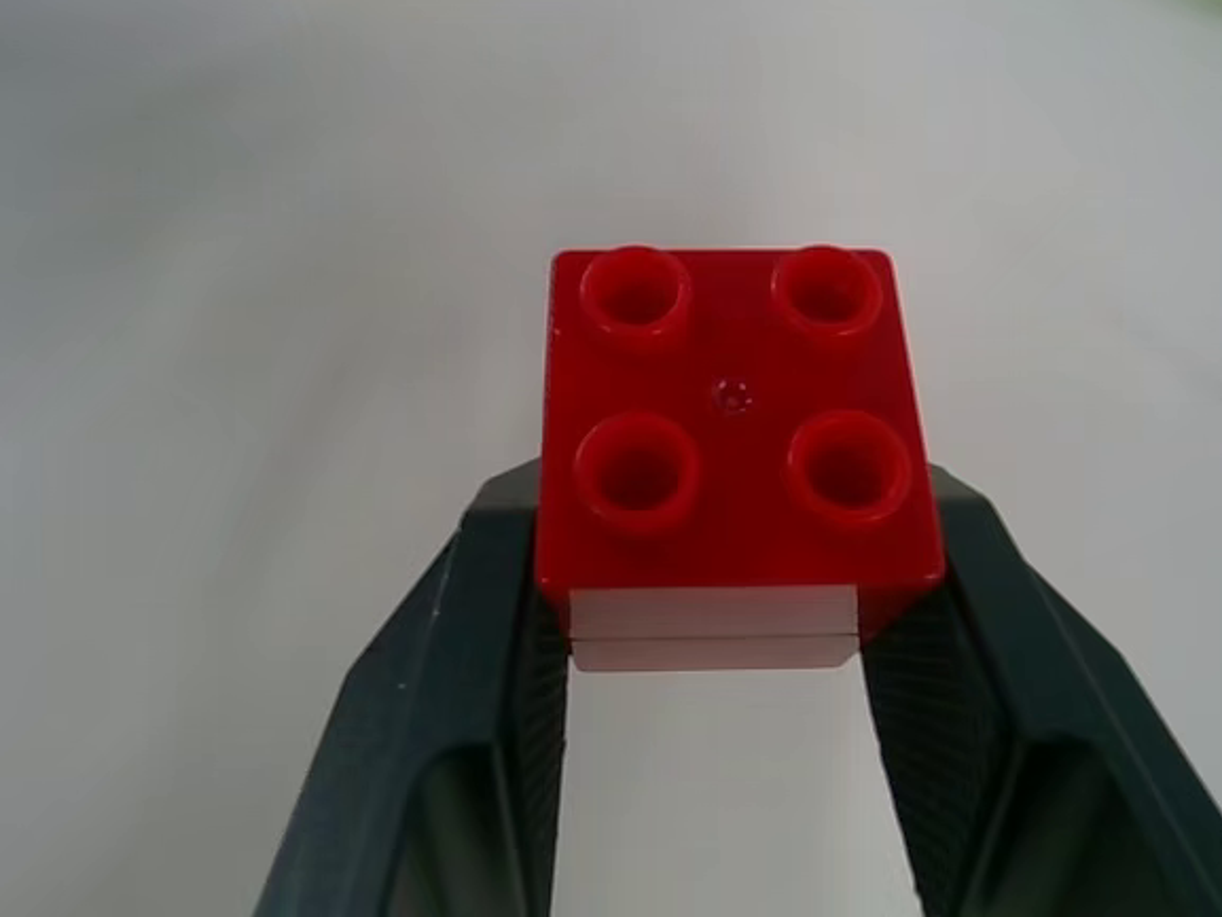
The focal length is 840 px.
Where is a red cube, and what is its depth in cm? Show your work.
Pixel: (735, 515)
Edge pixels: (544, 459), (925, 455)
Size in the image = √((925 - 544)² + (459 - 455)²) = 381 px
Real size ≈ 3.3 cm
Distance = focal length × real size / size in the image = 840 × 3.3 / 381 = 7.3 cm
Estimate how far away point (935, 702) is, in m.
0.069
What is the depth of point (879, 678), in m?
0.083
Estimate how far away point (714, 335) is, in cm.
7.6
